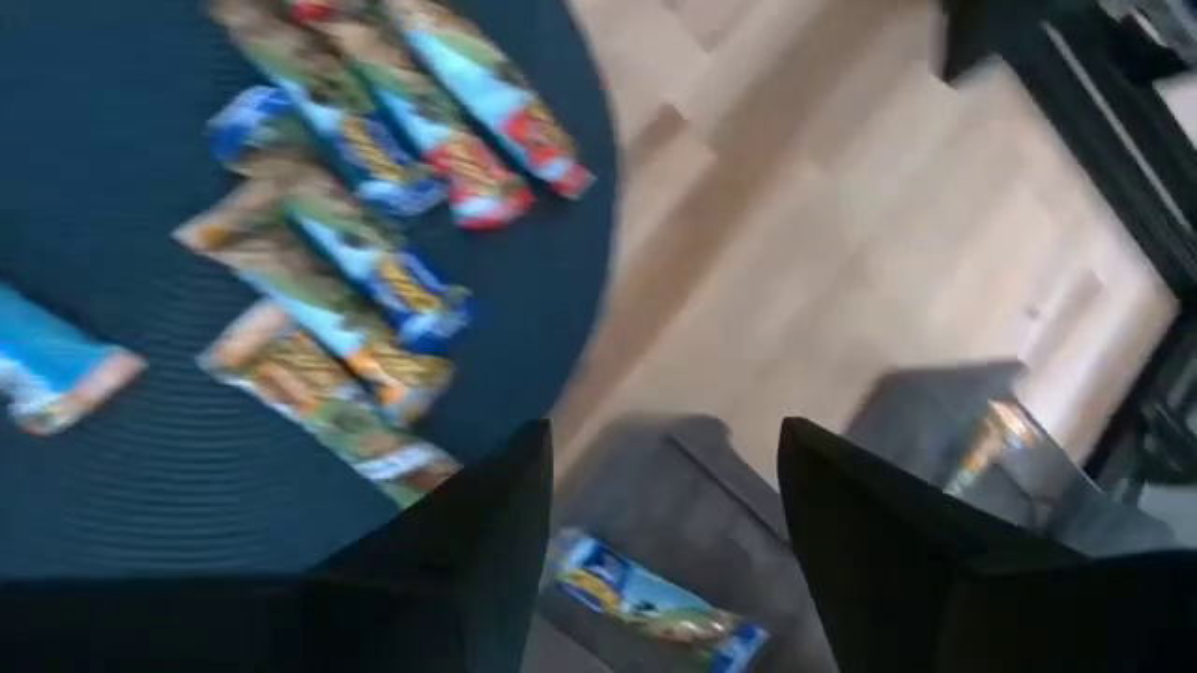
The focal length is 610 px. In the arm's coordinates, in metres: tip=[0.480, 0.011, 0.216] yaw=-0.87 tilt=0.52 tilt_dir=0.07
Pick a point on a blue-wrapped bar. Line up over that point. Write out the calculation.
Blue-wrapped bar: at (653, 602)
Where the gripper would land: (494, 394)
Offset right in the picture ≈ 0.082 m
Offset up in the picture ≈ -0.110 m
Picture right, in the arm's axes = (cos(yaw), sin(yaw)) = (cos(-0.87), sin(-0.87)) = (0.645, -0.764)
Picture up, in the arm's axes = (-sin(yaw), cos(yaw)) = (0.764, 0.645)
Move = offset right × picture right + offset up × picture up = 0.082 × (0.645, -0.764) + (-0.110) × (0.764, 0.645) = (-0.031, -0.134) m
New position = tip + move = (0.480, 0.011) + (-0.031, -0.134) = (0.449, -0.123) m
Length of the move = √((-0.031)² + (-0.134)²) = 0.138 m
Lined up already (within 0.02 m)? 0.138 ≥ 0.02, so no
